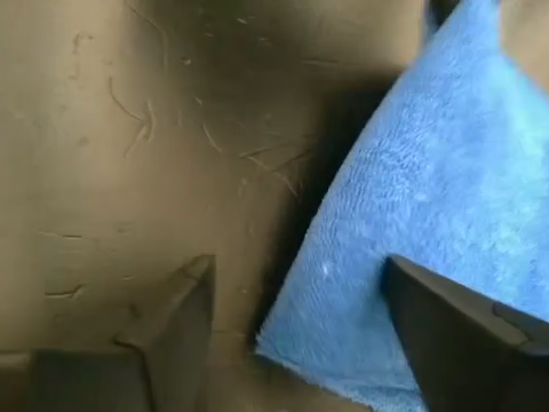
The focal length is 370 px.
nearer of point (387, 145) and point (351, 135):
point (387, 145)
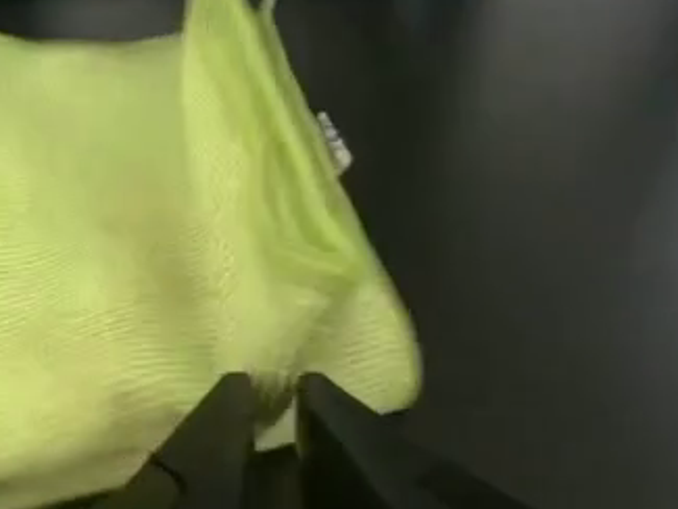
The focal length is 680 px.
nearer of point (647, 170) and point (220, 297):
point (220, 297)
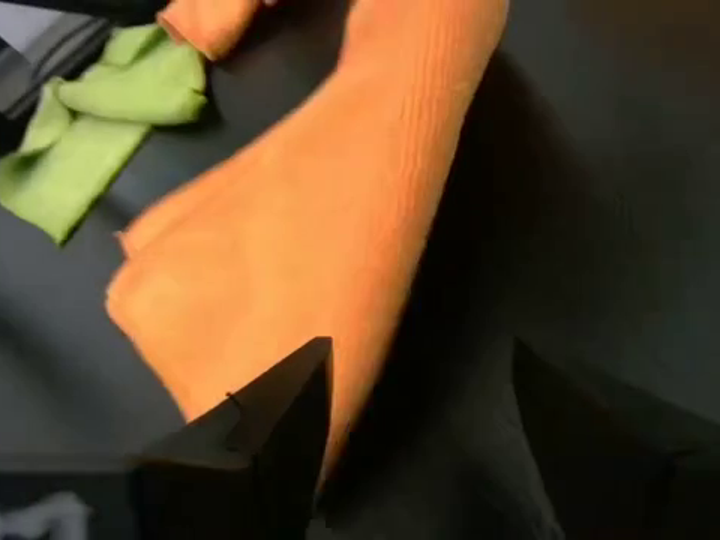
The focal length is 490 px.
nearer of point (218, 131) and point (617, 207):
point (617, 207)
